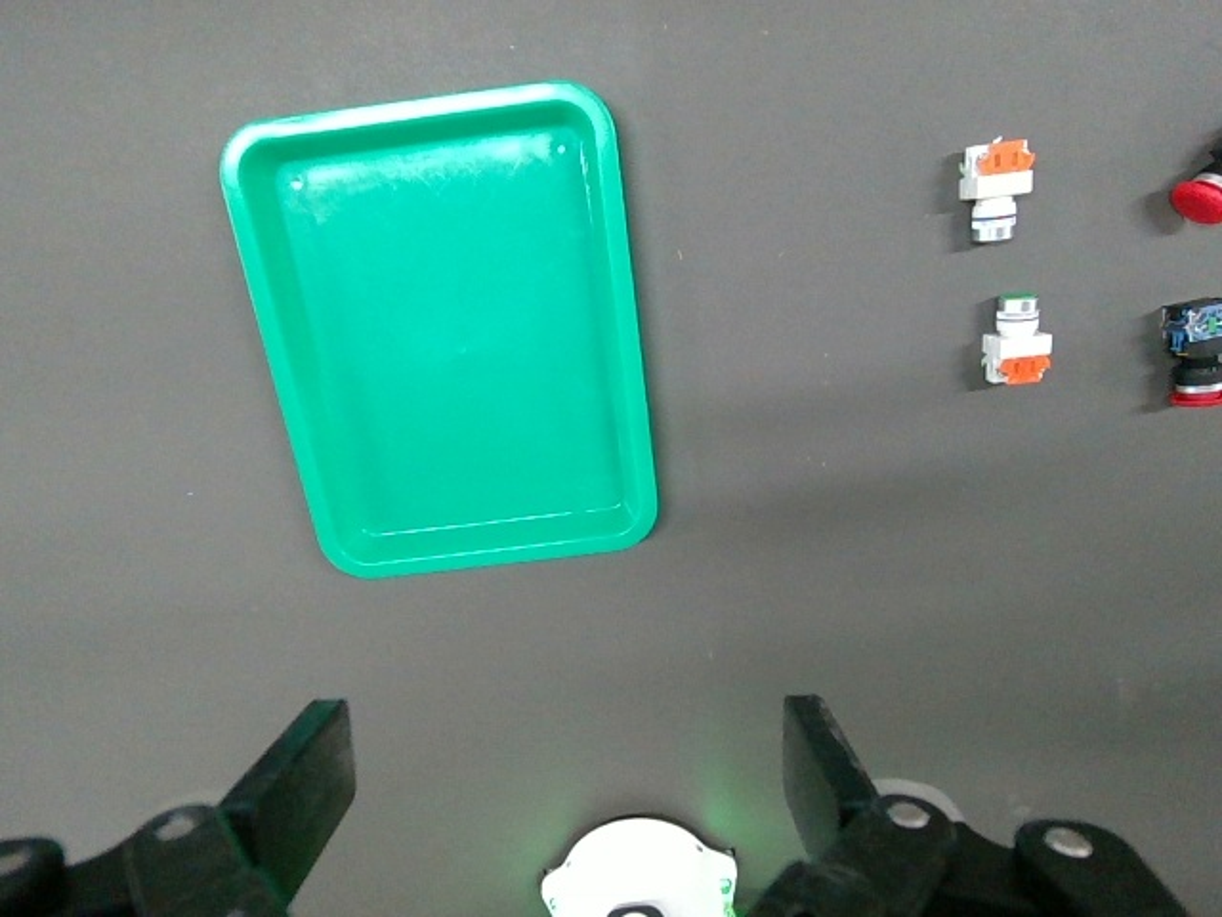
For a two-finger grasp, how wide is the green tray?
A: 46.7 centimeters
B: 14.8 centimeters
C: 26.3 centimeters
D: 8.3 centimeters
C: 26.3 centimeters
